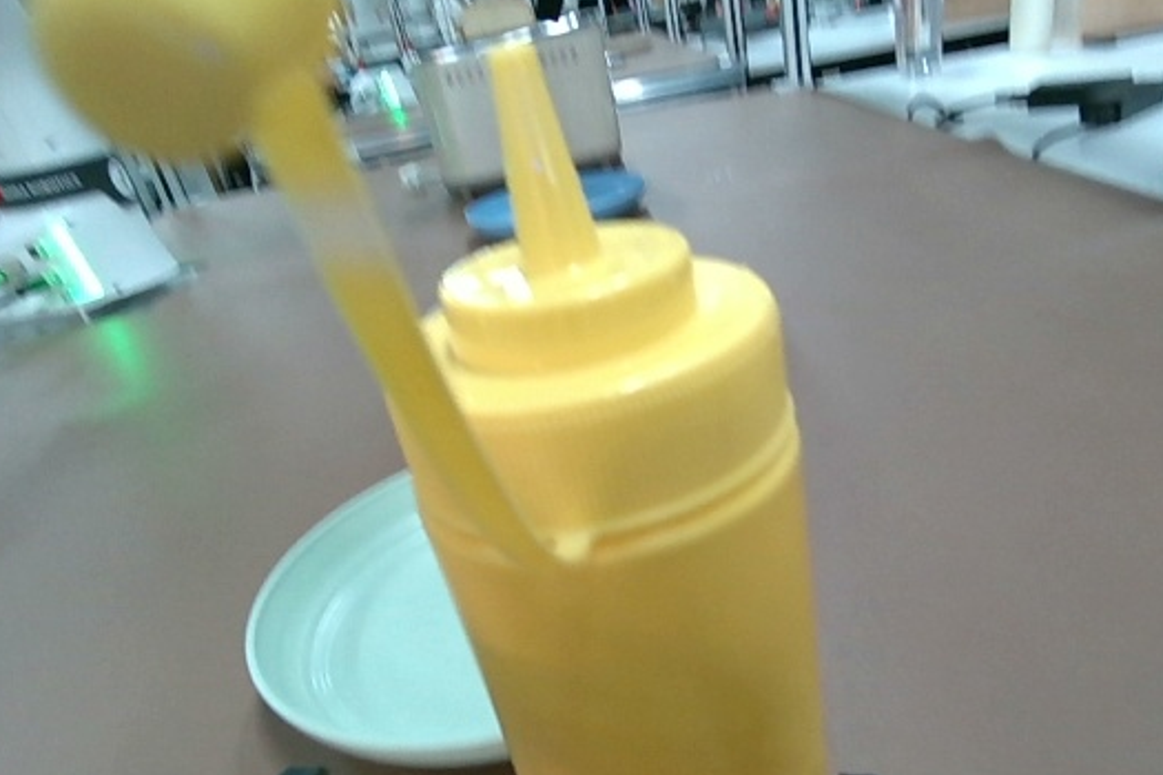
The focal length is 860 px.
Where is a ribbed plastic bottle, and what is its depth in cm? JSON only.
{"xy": [610, 359], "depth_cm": 11.2}
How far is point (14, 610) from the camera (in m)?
0.41
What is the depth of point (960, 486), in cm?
36.8
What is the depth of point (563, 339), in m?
0.11
